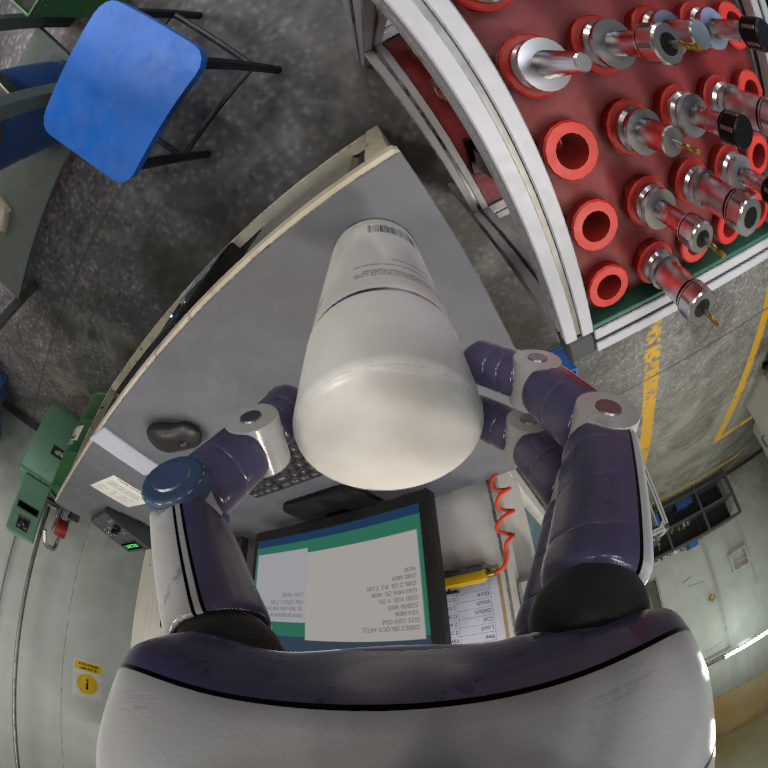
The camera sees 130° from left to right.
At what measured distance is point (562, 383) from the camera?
0.084 meters

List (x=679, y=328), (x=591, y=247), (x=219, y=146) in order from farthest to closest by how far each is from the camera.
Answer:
(x=679, y=328), (x=219, y=146), (x=591, y=247)

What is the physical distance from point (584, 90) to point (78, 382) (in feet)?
7.437

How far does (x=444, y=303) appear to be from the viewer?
35.6cm

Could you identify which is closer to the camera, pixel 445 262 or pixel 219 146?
pixel 445 262

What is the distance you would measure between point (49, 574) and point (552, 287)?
3.078 metres

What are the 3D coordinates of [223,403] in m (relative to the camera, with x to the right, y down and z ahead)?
(-0.235, 0.029, 0.459)

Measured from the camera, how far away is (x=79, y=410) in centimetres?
155.5

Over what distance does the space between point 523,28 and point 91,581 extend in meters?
3.208

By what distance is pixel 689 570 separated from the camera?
10.303ft

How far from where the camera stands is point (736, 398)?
185.4 cm

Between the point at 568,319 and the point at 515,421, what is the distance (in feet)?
0.953

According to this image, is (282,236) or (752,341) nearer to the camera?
(282,236)

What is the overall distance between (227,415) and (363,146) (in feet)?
2.391

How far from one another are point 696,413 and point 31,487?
469.8 cm

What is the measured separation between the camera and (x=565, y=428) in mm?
77

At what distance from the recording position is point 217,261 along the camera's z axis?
0.803 meters

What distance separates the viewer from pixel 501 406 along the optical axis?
0.397 feet

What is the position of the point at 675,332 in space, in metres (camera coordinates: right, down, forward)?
(1.538, -0.272, 1.314)

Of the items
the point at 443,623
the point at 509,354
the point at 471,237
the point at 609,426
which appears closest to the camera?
the point at 609,426

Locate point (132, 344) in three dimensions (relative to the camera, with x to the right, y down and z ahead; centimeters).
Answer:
(-113.5, -17.8, 123.5)

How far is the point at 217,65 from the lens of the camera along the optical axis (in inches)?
14.46

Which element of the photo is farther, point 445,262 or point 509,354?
point 445,262
